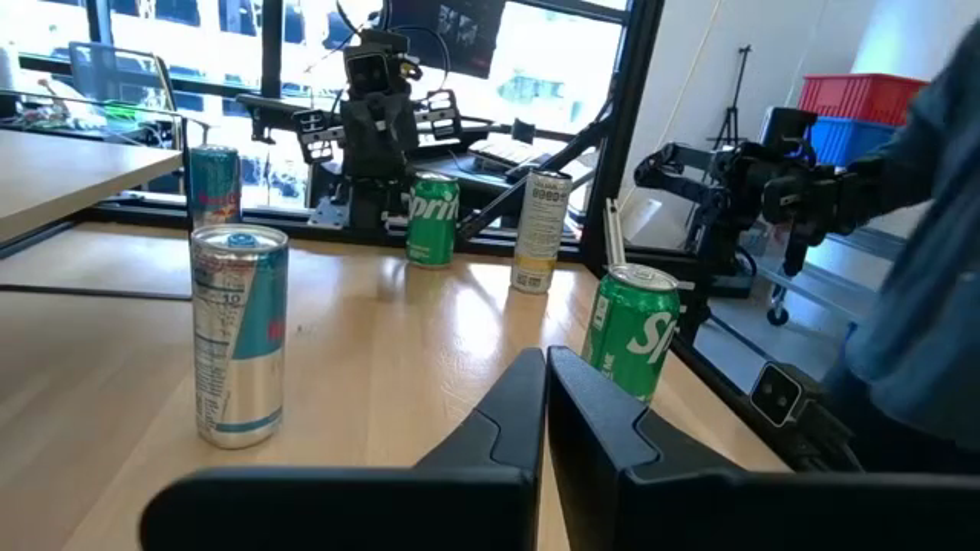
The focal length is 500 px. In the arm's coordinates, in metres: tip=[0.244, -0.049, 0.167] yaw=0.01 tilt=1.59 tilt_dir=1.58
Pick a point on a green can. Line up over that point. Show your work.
Green can: pixel (634, 316)
Spot straight below the gripper: below the picture
Error right in the picture ≈ 0.107 m
Error up in the picture ≈ 0.240 m
Picture right, in the arm's axes = (cos(yaw), sin(yaw)) = (cos(0.01), sin(0.01)) = (1.000, 0.010)
Picture up, in the arm's axes = (-sin(yaw), cos(yaw)) = (-0.010, 1.000)
Move = error right × picture right + error up × picture up = 0.107 × (1.000, 0.010) + 0.240 × (-0.010, 1.000) = (0.105, 0.241) m
Goal = tip + move = (0.244, -0.049) + (0.105, 0.241) = (0.349, 0.192) m
Distance to move = √(0.105² + 0.241²) = 0.263 m
Lined up before moving (within 0.02 m)? 0.263 ≥ 0.02, so no
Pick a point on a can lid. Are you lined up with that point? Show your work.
Can lid: pixel (645, 277)
Spot straight below the gripper: below the picture
Error right in the picture ≈ 0.116 m
Error up in the picture ≈ 0.263 m
Picture right, in the arm's axes = (cos(yaw), sin(yaw)) = (cos(0.01), sin(0.01)) = (1.000, 0.010)
Picture up, in the arm's axes = (-sin(yaw), cos(yaw)) = (-0.010, 1.000)
Move = error right × picture right + error up × picture up = 0.116 × (1.000, 0.010) + 0.263 × (-0.010, 1.000) = (0.113, 0.264) m
Goal = tip + move = (0.244, -0.049) + (0.113, 0.264) = (0.357, 0.215) m
Distance to move = √(0.113² + 0.264²) = 0.287 m
Lined up (within 0.02 m)? 0.287 ≥ 0.02, so no
